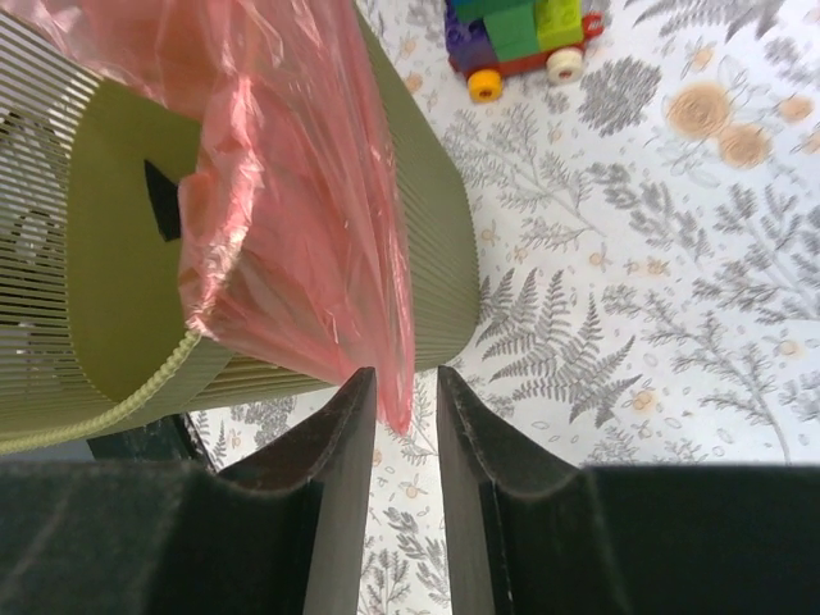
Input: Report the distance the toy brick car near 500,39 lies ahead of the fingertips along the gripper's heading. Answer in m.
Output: roughly 0.310 m
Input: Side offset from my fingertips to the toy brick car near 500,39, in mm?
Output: right by 66 mm
